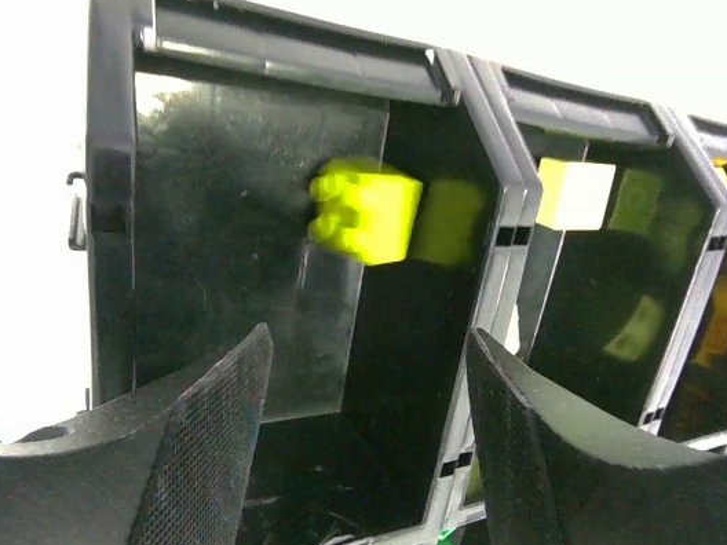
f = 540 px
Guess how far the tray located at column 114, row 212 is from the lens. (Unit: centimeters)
Around 11.8 centimeters
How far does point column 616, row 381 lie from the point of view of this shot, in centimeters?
Around 26.4 centimeters
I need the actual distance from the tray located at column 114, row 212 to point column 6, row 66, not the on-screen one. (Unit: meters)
Around 0.085 meters
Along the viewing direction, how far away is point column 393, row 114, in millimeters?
Around 217 millimeters
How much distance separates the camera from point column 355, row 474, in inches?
Around 8.8 inches
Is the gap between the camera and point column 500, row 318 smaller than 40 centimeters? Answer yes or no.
Yes
